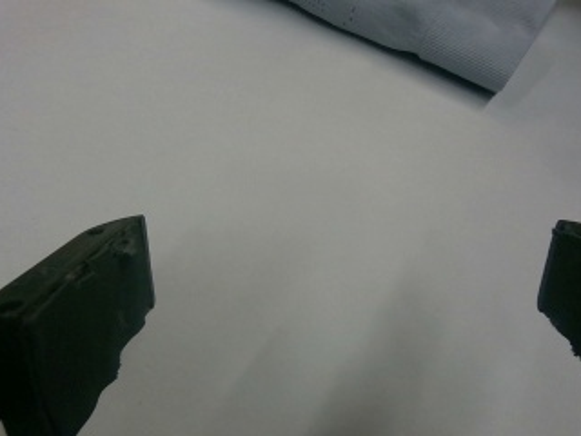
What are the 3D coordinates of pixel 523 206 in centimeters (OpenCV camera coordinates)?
(11.4, -0.6, 18.7)

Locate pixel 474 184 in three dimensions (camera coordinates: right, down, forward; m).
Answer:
(0.093, -0.017, 0.193)

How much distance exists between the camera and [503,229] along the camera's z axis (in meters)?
0.178

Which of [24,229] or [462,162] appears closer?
[24,229]

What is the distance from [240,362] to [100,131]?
0.133m

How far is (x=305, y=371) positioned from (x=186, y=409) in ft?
0.133

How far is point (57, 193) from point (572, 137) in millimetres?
272

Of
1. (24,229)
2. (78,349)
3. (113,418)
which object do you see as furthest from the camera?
(24,229)

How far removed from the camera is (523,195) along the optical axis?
191 mm

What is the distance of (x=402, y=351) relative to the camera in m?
0.142

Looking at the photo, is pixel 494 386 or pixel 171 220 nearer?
pixel 494 386

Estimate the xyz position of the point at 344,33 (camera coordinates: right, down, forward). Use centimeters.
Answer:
(3.7, -12.5, 26.5)

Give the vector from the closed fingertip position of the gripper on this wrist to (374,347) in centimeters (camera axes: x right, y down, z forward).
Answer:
(1.6, 4.0, 2.9)

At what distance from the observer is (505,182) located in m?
0.196

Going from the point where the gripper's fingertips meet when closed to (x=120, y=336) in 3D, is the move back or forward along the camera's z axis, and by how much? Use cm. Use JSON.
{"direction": "back", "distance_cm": 3.5}

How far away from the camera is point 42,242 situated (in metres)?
0.159

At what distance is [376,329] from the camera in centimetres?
14.6

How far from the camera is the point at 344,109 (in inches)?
8.62

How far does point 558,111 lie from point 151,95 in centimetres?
24.0

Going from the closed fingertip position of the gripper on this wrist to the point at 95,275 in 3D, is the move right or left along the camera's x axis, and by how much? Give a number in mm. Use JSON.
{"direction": "left", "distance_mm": 49}

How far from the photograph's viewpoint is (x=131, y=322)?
3.21 inches

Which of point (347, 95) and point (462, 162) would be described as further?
point (347, 95)

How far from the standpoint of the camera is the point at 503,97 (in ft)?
0.782

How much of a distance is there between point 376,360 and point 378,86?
162 millimetres

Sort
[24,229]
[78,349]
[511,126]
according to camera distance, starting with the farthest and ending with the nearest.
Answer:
1. [511,126]
2. [24,229]
3. [78,349]

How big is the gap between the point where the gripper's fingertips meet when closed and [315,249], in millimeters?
53

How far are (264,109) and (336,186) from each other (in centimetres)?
6.3
